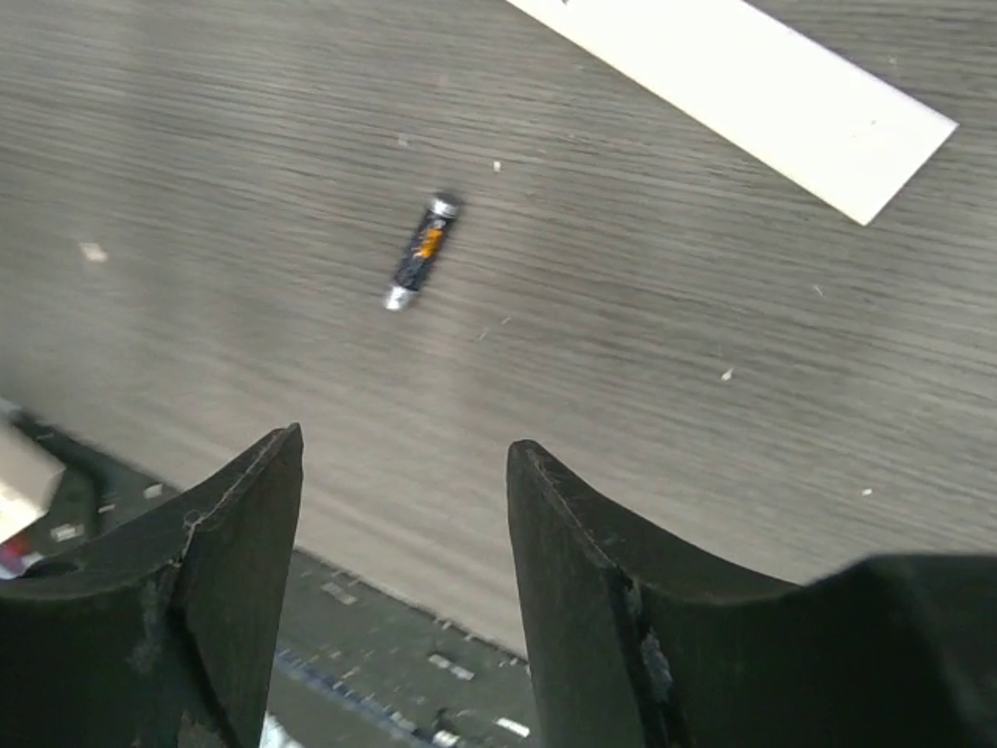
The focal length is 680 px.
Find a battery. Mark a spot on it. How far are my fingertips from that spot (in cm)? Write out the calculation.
Where the fingertips would meet: pixel (401, 452), depth: about 14.9 cm
Battery: pixel (446, 206), depth: about 22.2 cm
Ahead = object depth - fingertip depth = 22.2 - 14.9 = 7.3 cm
Right of the fingertips: about 1.3 cm
Down from the fingertips: about -7.3 cm
Straight-line distance = sqrt(ahead^2 + right^2 + down^2) = sqrt(7.3^2 + 1.3^2 + (-7.3)^2) = 10.4 cm
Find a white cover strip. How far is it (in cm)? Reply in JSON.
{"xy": [803, 109], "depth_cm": 17.2}
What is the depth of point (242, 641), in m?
0.096
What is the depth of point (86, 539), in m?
0.348
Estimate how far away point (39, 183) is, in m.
0.312
